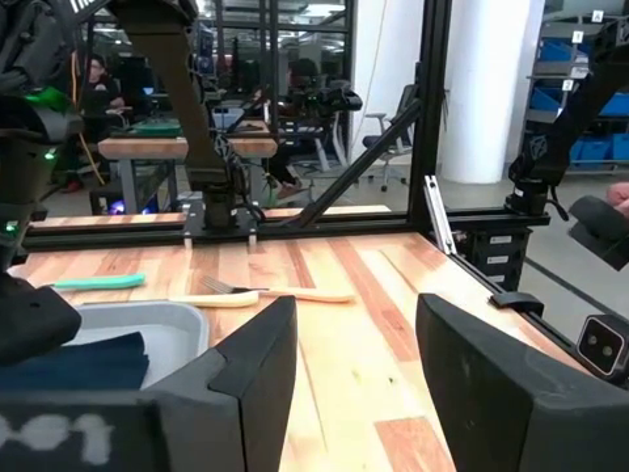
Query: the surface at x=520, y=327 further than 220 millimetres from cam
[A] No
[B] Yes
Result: B
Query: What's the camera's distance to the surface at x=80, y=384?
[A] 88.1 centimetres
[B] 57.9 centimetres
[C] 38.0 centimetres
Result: C
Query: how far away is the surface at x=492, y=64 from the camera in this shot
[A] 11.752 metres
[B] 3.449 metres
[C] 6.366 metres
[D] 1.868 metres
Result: B
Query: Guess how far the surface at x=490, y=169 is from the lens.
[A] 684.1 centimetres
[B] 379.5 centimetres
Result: B
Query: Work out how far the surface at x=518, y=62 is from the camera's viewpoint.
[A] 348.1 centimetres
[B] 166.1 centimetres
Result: A
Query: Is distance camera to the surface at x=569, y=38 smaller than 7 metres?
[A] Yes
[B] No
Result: A
